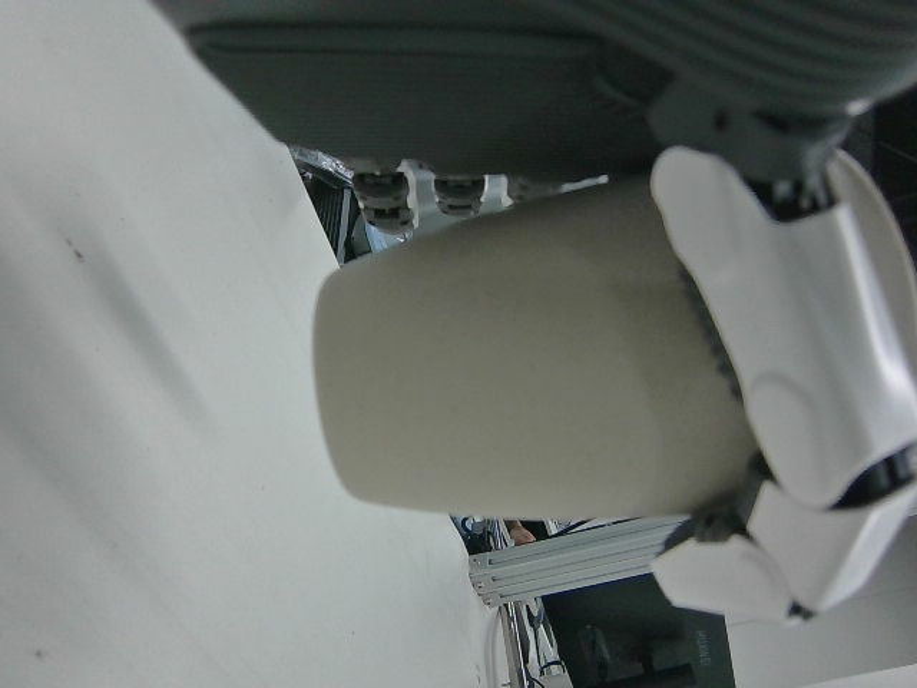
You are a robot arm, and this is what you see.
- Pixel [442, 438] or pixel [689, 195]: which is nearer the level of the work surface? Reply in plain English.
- Pixel [442, 438] is lower.
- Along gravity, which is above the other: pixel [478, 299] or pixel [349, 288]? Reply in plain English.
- Pixel [478, 299] is higher.
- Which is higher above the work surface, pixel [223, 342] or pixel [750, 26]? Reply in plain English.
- Pixel [750, 26] is higher.
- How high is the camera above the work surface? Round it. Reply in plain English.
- The camera is at 7 inches.
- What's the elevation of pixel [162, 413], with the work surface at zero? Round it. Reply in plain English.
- It's 0 inches up.
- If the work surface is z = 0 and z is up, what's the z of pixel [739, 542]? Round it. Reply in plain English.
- Its height is 8 inches.
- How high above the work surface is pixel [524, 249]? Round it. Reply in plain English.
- It's 7 inches up.
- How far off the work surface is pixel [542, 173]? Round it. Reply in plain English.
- Its height is 7 inches.
